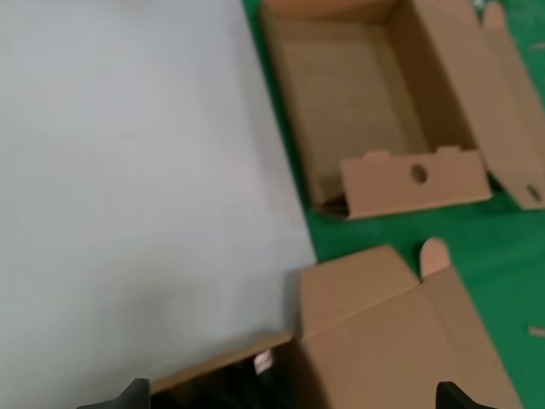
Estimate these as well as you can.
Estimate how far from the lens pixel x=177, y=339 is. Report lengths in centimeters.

roughly 29.7 cm

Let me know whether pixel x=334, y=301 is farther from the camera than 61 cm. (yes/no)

no

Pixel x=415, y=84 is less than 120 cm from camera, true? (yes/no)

yes

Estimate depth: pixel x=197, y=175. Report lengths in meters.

roughly 0.350 m

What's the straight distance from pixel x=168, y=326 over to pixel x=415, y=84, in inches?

roughly 15.2 in

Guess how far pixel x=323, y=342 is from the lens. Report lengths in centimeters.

roughly 28.8 cm

